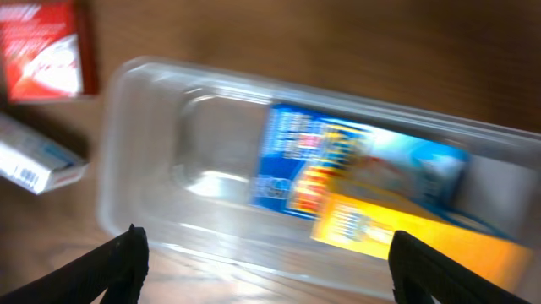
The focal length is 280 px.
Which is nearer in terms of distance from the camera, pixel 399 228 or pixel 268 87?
pixel 399 228

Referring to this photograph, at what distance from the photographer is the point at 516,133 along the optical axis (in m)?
0.271

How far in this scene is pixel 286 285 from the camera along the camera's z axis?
30.5 centimetres

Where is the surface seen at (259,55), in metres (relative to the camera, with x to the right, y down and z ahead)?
(-0.008, -0.097, 0.276)

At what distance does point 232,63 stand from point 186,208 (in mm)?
163

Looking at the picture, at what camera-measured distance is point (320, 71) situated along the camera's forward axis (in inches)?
10.81

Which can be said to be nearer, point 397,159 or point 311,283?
point 397,159

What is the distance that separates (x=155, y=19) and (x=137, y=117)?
0.339 feet

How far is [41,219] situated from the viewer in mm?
312

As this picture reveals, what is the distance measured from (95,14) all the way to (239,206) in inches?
9.83

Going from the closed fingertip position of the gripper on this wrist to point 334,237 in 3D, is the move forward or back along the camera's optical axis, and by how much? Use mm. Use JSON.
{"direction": "forward", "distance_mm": 130}

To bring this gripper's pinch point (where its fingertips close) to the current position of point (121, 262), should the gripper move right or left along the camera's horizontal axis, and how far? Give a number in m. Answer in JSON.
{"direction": "left", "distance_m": 0.042}

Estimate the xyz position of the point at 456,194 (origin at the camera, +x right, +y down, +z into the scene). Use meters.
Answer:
(0.195, 0.045, 0.282)

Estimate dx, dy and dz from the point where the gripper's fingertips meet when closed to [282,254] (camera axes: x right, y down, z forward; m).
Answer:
(0.016, 0.079, 0.207)

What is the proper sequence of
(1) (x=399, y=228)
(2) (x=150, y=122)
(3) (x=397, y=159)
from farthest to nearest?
(2) (x=150, y=122), (3) (x=397, y=159), (1) (x=399, y=228)

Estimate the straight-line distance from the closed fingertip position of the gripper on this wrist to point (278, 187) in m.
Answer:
0.181

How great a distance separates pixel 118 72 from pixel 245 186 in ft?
0.590

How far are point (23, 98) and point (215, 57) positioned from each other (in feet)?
0.634

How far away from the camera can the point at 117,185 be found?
30.3cm

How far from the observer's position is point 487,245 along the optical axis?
21.0 cm

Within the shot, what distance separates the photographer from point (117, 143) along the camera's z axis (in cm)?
29.7

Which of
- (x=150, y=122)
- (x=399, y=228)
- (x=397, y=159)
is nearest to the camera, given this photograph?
(x=399, y=228)

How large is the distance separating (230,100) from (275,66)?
0.189 feet

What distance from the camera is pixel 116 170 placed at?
30.1 centimetres

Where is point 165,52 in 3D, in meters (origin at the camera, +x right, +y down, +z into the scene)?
(-0.106, -0.101, 0.282)

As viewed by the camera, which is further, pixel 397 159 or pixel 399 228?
pixel 397 159

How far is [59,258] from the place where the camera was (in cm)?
31.7
